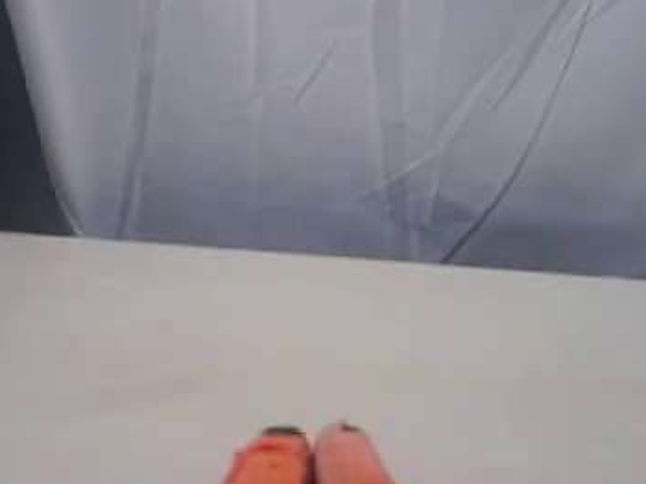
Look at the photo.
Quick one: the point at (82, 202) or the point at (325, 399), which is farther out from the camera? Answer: The point at (82, 202).
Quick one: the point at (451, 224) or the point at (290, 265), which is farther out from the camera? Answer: The point at (451, 224).
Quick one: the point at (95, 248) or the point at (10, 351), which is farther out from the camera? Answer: The point at (95, 248).
